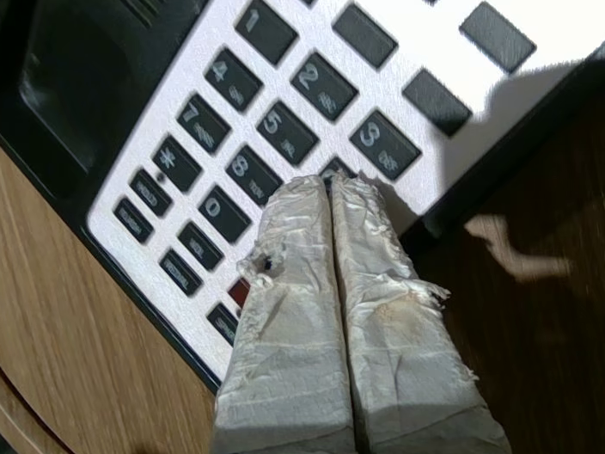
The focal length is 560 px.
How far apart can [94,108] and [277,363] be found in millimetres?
131

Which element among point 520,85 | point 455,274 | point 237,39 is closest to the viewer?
point 520,85

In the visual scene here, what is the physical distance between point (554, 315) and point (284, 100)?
0.329ft

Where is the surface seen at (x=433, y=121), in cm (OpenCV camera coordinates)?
(2.8, -2.3, 12.3)

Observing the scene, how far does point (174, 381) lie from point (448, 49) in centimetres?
16.1

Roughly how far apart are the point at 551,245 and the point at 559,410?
2.01 inches

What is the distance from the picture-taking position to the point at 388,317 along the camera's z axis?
8.6cm

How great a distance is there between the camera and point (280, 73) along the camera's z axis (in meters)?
0.136

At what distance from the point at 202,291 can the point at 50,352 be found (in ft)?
0.374

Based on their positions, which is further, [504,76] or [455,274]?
[455,274]

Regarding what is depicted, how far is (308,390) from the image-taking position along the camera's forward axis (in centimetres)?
7.5

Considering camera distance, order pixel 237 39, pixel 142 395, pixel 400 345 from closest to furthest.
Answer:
pixel 400 345 < pixel 237 39 < pixel 142 395

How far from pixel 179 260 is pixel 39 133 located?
7.5 cm

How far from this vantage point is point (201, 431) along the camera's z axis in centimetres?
21.5

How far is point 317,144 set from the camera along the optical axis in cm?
13.6

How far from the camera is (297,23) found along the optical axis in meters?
0.131

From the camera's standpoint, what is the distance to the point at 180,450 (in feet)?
0.723

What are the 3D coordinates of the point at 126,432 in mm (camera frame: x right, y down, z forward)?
(-74, 87, 229)

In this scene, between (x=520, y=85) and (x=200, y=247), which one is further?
(x=200, y=247)

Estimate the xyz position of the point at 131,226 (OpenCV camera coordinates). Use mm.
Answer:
(-54, 0, 171)

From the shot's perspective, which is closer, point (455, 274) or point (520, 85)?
point (520, 85)

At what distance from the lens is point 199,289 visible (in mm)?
166

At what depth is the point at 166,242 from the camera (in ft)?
0.548
